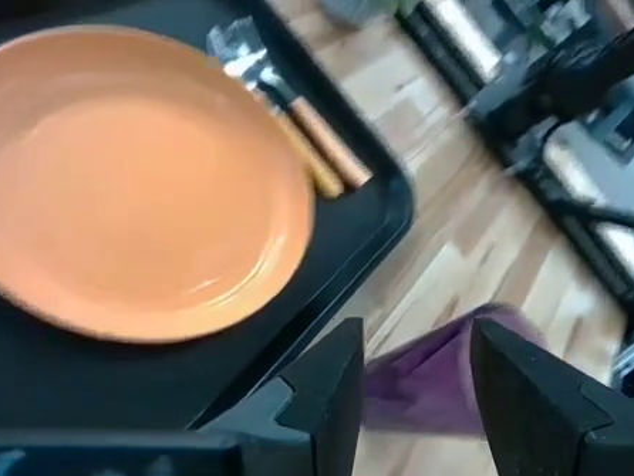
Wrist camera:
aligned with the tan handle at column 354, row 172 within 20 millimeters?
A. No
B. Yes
A
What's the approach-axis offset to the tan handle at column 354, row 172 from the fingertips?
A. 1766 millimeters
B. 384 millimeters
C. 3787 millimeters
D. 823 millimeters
B
